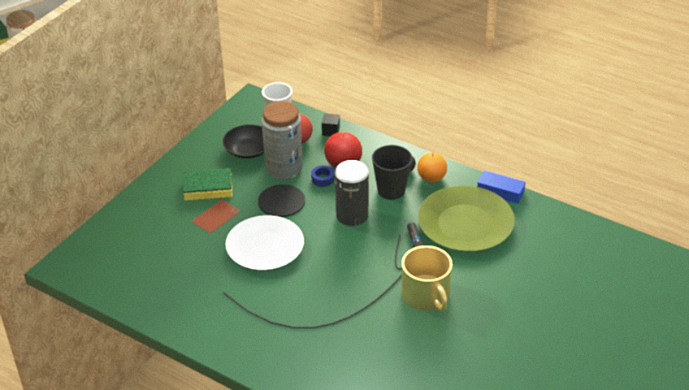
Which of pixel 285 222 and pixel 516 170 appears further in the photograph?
pixel 516 170

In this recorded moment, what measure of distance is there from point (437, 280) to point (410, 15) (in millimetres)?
2130

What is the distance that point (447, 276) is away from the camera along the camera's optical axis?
6.871 ft

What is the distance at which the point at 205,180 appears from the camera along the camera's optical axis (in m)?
2.37

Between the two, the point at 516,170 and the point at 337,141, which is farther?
the point at 516,170

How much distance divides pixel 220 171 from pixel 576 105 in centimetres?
162.6

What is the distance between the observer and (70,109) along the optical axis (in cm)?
228.3

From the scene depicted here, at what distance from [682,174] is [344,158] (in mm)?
1420

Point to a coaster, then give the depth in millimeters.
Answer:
(281, 201), 2356 millimeters

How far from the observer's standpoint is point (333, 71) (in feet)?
12.51

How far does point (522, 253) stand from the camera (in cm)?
224.0

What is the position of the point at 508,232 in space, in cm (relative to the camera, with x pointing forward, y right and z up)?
(225.7, 32.0, -7.4)

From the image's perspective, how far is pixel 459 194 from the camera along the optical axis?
2352mm

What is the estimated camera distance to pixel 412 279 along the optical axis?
6.851 ft

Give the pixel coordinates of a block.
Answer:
(330, 124)

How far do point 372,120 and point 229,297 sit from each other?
5.071ft

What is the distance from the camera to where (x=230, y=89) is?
374.1 cm

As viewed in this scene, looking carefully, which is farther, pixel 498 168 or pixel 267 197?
pixel 498 168

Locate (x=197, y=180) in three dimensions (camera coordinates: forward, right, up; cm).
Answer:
(237.2, -30.3, 2.9)
